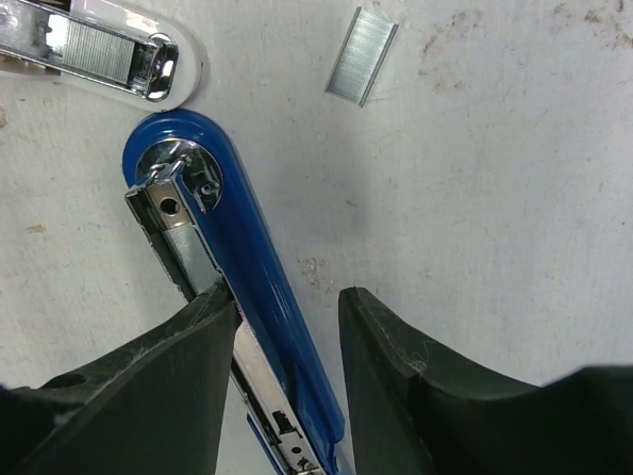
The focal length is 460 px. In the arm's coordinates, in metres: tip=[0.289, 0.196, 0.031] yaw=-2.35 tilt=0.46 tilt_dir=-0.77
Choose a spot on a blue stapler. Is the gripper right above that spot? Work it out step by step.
Blue stapler: pixel (272, 293)
Where the gripper would land: (286, 266)
Offset right in the image ~ -0.006 m
Offset up in the image ~ -0.007 m
Image right, in the arm's axes = (cos(yaw), sin(yaw)) = (cos(-2.35), sin(-2.35)) = (-0.703, -0.711)
Image up, in the arm's axes = (-sin(yaw), cos(yaw)) = (0.711, -0.703)
Move = offset right * image right + offset up * image up = -0.006 * (-0.703, -0.711) + (-0.007) * (0.711, -0.703) = (-0.001, 0.009) m
New position = tip + move = (0.289, 0.196) + (-0.001, 0.009) = (0.288, 0.205) m
Distance to move = sqrt((-0.001)**2 + 0.009**2) = 0.009 m
Lined up (within 0.02 m)? 0.009 < 0.02, so yes
